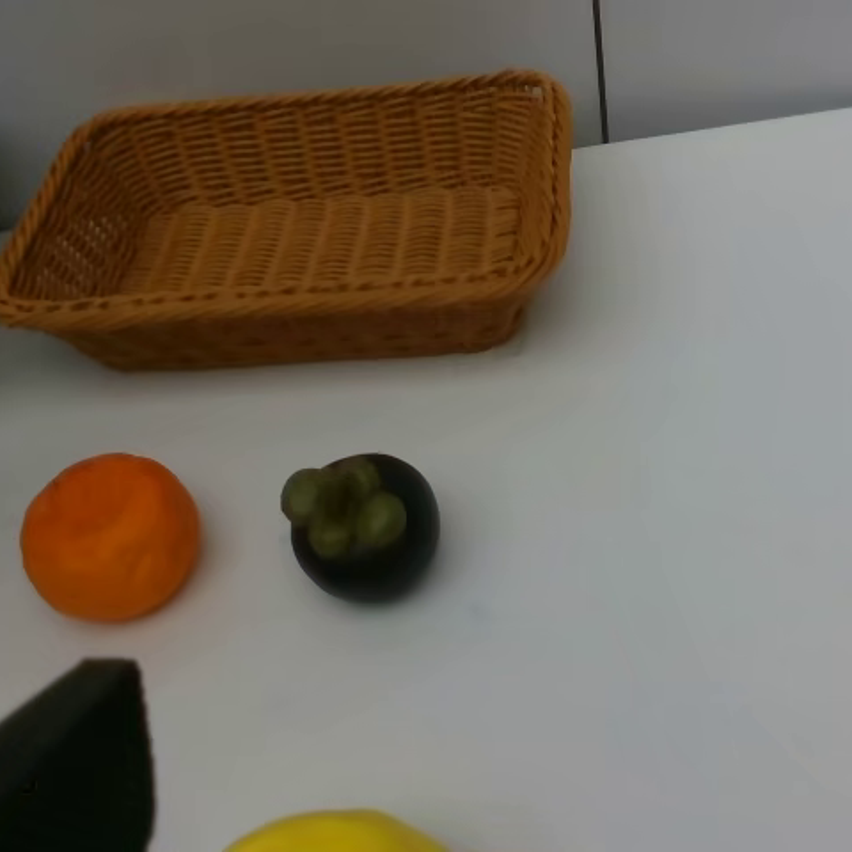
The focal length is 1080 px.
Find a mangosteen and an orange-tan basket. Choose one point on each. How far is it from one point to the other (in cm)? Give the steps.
Mangosteen: pixel (362, 515), depth ≈ 42.2 cm
Orange-tan basket: pixel (387, 220), depth ≈ 65.5 cm
Gap in the image plane ≈ 16.0 cm
Depth gap = 65.5 − 42.2 = 23.3 cm
Distance = √(gap in the image plane² + depth gap²) = √(16.0² + 23.3²) = 28.3 cm
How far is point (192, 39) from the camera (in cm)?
66.8
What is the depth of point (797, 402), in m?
0.503
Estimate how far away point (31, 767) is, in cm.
9.4
